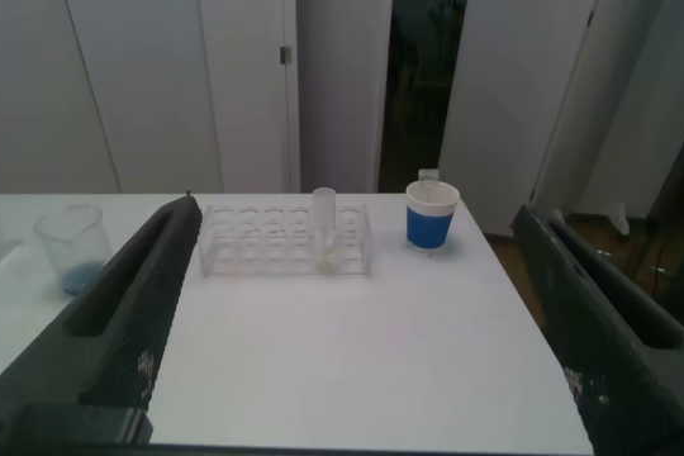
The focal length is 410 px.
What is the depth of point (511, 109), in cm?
154.0
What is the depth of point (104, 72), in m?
1.360
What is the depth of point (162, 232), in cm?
10.2
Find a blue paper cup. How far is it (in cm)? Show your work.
Position in the image: (433, 196)
Edge pixels: (433, 181), (433, 248)
Apparent size = 248 - 181 = 67 px
True size: about 10.1 cm
Depth = focal length * true size / apparent size = 410 * 10.1 / 67 = 61.8 cm
